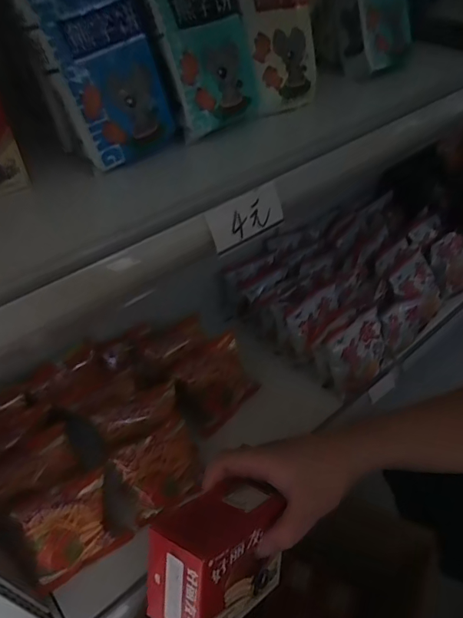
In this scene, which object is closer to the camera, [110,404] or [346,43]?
[346,43]

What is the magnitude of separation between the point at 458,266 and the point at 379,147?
0.702 meters

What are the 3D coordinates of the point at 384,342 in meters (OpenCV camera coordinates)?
(0.289, 0.065, 0.846)

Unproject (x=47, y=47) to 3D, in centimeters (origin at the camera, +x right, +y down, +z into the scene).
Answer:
(-13.6, -19.1, 34.5)

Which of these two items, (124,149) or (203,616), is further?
(124,149)

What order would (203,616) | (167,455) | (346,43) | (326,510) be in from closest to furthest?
(203,616)
(326,510)
(346,43)
(167,455)

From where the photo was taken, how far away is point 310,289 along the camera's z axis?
0.921 m

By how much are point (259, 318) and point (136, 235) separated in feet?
2.050

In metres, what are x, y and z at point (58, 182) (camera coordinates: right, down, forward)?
(-0.151, -0.110, 0.401)

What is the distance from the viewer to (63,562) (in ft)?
1.986

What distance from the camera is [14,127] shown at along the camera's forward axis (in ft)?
1.197

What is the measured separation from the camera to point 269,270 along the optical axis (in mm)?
959

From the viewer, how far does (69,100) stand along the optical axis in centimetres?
36.6

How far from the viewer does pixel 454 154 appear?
1.042 meters

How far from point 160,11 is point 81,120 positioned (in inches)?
4.37

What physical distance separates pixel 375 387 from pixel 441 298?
0.928ft

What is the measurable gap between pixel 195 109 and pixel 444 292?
0.802 meters

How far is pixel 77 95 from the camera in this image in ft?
1.203

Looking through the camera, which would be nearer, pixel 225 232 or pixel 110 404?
pixel 225 232

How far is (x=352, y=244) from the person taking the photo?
99.4cm

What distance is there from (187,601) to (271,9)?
1.703ft

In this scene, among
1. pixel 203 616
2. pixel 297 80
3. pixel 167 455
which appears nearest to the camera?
pixel 203 616

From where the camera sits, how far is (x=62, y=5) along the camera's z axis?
0.349 m
